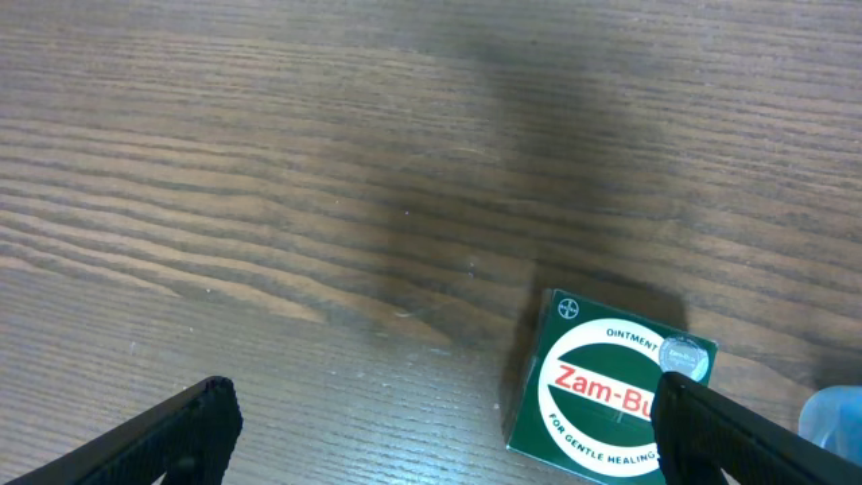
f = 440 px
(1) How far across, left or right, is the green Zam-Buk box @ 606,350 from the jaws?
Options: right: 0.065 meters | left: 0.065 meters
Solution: right: 0.065 meters
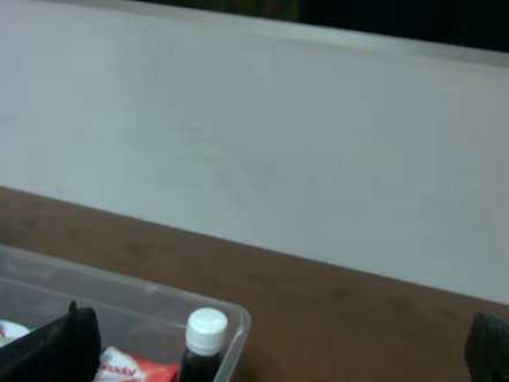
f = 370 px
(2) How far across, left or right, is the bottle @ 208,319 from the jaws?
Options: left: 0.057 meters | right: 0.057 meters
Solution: left: 0.057 meters
